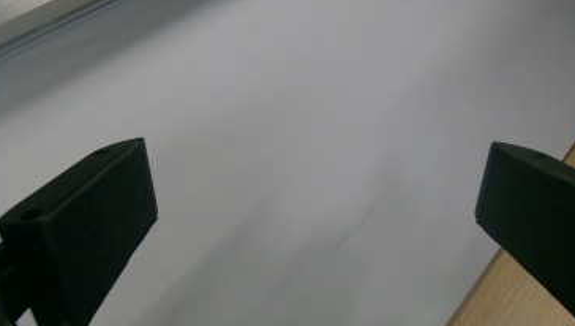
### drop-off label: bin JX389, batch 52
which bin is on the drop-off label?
The label says bin JX389.

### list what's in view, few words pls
two dark gripper fingers, pale grey surface, wood-look area

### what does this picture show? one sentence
Two dark gripper fingers are held open over a plain, pale grey surface, with a wood-look area at the lower right.

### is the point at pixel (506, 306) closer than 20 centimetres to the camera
Yes

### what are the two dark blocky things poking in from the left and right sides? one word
fingers

